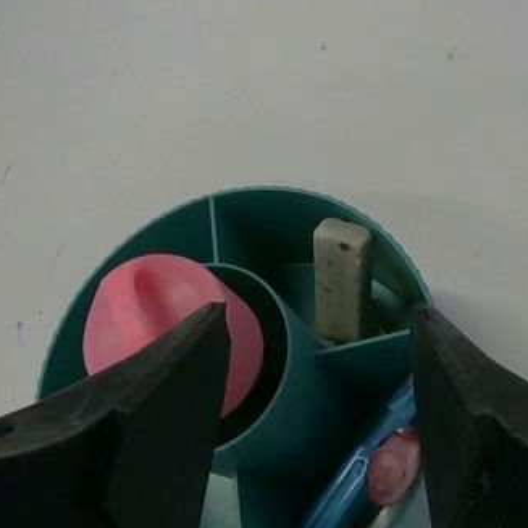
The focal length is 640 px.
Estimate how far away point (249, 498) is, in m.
0.20
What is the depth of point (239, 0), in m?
0.44
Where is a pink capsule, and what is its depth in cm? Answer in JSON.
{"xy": [396, 467], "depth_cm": 17.4}
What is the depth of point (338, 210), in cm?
23.6
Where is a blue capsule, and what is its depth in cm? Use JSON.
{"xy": [352, 494], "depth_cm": 21.3}
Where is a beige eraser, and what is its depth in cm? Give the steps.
Location: (339, 276)
Edges: (315, 280), (370, 280)
Apparent span = 370 - 315 = 55 px
Real span ≈ 2.1 cm
Depth = focal length × real span / apparent span = 640 × 2.1 / 55 = 24.4 cm
